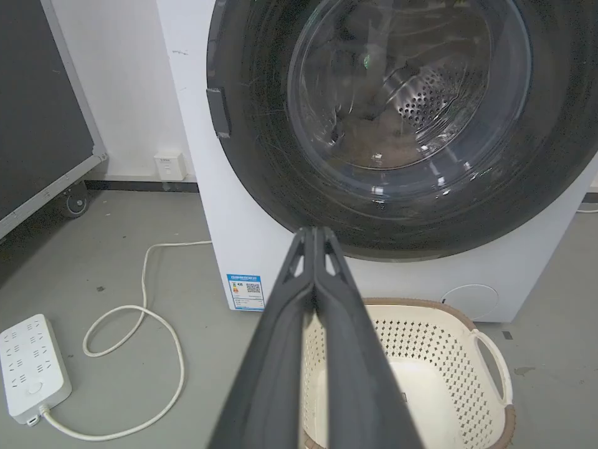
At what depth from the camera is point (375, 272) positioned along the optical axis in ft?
1.875

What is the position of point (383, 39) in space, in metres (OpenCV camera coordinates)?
(0.110, -0.243, 0.382)

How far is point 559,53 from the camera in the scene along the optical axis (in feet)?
1.006

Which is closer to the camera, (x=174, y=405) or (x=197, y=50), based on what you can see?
(x=197, y=50)

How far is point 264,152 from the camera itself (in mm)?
431

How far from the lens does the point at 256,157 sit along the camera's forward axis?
43.3 centimetres

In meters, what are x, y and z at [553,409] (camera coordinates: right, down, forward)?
(0.460, 0.337, 0.507)

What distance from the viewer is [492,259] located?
20.54 inches

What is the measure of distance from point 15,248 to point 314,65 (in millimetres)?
1140

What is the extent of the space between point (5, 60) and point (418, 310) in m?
1.131

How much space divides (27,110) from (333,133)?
2.922 feet

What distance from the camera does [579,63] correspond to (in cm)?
30.2

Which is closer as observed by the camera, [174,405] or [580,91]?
[580,91]

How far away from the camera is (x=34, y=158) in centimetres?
87.3

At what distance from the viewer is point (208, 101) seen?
1.265ft

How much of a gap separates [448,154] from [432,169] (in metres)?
0.033

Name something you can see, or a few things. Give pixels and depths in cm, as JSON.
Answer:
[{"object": "door", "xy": [420, 112], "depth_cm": 43.7}]
